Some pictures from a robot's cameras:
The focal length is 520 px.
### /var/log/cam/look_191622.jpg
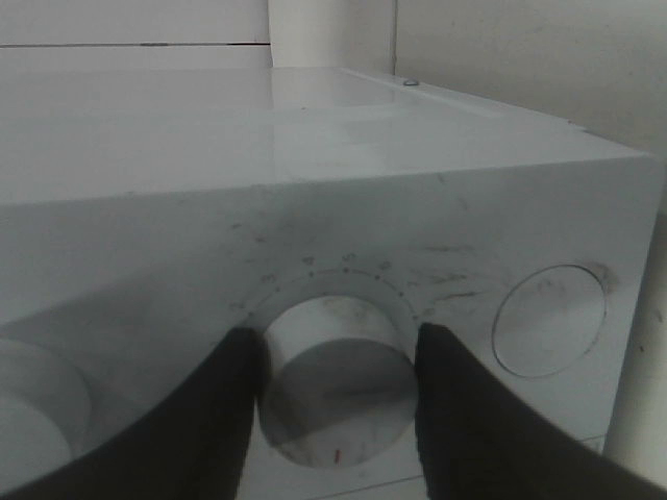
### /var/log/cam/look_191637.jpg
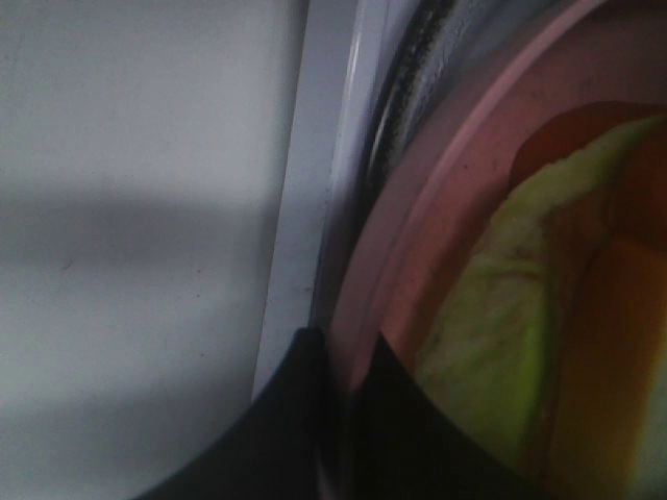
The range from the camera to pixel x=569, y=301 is 11.4 centimetres.
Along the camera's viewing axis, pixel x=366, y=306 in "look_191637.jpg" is 9.3 centimetres out.
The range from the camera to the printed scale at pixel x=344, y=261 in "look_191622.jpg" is 12.3 centimetres.
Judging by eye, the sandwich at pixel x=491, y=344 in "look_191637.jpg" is 11.9 centimetres from the camera.
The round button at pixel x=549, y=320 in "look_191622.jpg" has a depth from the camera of 14.5 centimetres.
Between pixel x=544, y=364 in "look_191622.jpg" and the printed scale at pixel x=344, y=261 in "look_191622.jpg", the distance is 7.1 centimetres.
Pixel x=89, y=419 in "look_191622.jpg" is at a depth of 11.5 centimetres.
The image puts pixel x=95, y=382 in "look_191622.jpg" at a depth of 11.7 centimetres.
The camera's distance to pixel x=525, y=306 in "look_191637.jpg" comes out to 11.7 centimetres.
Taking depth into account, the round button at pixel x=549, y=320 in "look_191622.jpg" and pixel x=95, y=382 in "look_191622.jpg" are 11.7 centimetres apart.
